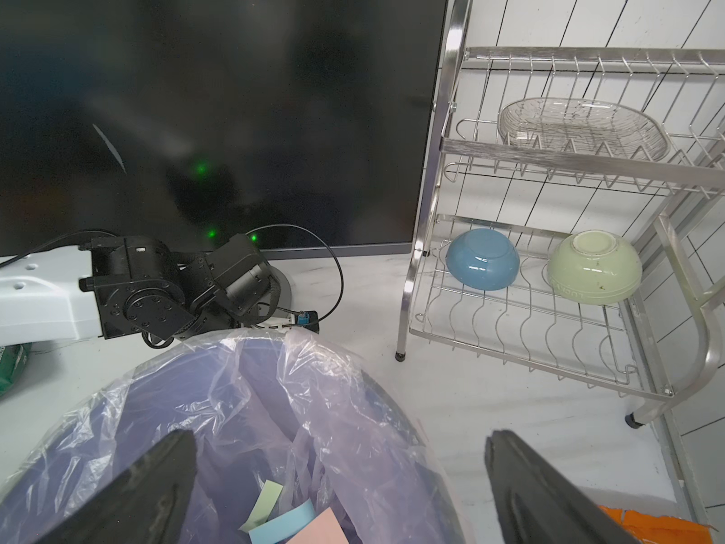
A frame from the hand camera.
Input: Give the depth of point (161, 214) relative to the camera. No need to be exact.
Output: 388 mm
Input: distance from camera to point (486, 152)? No need to be exact.
Output: 242 mm
Input: What's the difference between how far point (554, 289) is and how far point (181, 379) is from the camera? No need to be exact.
Output: 288 mm
Input: Camera-to-point (650, 38) range? No need to be exact.
Output: 389 mm
